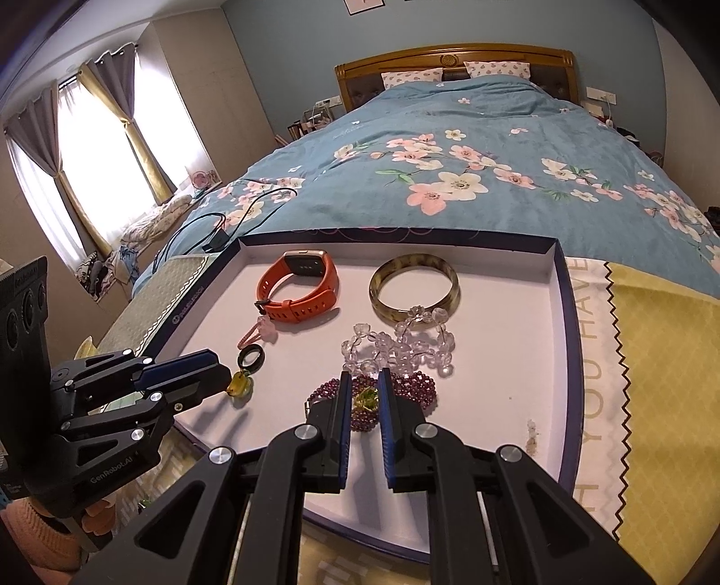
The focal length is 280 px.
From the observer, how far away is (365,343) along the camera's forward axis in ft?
0.551

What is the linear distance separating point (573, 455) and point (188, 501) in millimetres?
132

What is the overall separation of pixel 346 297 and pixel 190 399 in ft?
0.425

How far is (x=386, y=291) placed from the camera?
0.197 metres

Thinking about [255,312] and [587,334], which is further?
[255,312]

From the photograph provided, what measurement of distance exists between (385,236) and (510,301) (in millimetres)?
105

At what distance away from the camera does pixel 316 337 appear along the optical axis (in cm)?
18.8

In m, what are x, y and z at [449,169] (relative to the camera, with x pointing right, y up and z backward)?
(0.165, 0.266, -0.450)

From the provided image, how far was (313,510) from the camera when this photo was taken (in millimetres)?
112

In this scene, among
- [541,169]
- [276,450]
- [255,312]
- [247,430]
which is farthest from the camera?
[541,169]

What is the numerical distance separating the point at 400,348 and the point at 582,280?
14.4cm

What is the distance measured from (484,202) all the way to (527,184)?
0.486ft

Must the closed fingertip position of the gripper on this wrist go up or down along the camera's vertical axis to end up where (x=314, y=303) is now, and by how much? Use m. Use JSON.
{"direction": "up", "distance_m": 0.042}

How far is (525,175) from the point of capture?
0.444 metres

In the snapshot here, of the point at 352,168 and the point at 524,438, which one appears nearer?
the point at 524,438

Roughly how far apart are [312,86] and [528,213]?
246.4cm

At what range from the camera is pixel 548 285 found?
161 mm

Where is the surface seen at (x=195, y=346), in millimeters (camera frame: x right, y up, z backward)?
(-154, -32, -221)

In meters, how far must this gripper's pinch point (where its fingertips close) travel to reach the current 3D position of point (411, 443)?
0.052

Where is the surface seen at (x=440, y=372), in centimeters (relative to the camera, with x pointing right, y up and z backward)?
(4.4, -3.4, -14.7)

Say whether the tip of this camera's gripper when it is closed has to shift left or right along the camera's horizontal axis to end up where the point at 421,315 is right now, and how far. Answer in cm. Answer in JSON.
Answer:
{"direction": "right", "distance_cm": 3.5}

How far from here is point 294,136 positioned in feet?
6.554

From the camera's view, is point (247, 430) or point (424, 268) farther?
point (424, 268)

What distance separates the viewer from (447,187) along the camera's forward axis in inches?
16.06

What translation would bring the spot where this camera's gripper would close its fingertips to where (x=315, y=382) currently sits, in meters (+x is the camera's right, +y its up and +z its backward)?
(-0.029, -0.007, -0.035)

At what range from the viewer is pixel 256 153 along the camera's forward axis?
2.251 metres

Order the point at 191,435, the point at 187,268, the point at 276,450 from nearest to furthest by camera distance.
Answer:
the point at 276,450 → the point at 191,435 → the point at 187,268
